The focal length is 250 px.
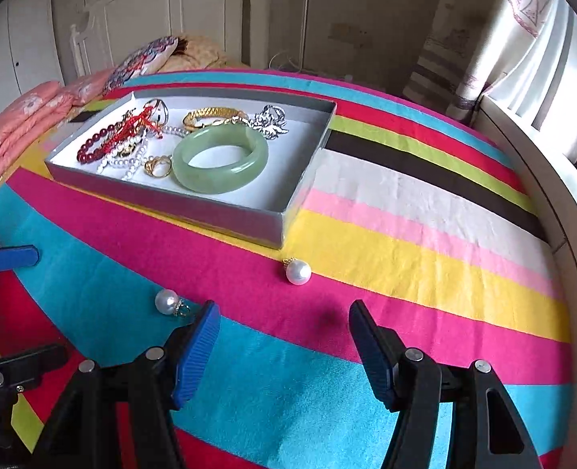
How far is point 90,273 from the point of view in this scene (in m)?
0.130

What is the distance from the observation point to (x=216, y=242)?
0.152 meters

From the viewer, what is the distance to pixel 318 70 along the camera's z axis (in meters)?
0.894

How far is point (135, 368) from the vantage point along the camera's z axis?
0.199 ft

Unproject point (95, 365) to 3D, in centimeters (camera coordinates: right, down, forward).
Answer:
(-6.7, 4.5, 5.7)

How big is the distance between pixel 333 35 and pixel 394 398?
1.132m

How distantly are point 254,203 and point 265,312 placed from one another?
0.254 feet

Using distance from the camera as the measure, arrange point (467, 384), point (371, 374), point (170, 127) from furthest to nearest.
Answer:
point (170, 127) > point (371, 374) > point (467, 384)

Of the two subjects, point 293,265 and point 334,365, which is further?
point 293,265

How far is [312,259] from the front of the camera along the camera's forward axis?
0.149m

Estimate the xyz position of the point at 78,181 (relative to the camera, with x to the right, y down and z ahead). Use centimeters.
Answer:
(-19.5, -5.3, 16.6)

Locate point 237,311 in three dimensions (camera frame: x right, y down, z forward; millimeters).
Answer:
(-27, 41, 126)

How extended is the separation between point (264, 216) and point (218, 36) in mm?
1189

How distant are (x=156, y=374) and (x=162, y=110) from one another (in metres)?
0.321

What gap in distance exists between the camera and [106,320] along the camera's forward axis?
0.113 metres

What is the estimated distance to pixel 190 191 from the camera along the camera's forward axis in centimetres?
17.6

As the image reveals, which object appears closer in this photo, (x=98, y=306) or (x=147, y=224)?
(x=98, y=306)

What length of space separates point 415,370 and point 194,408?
99 millimetres

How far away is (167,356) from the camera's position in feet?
0.228

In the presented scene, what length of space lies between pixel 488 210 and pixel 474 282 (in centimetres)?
10.7

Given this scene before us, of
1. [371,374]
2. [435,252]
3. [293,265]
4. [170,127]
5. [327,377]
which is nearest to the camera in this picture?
[371,374]

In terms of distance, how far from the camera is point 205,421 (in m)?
0.088

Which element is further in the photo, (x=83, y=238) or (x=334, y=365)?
(x=83, y=238)
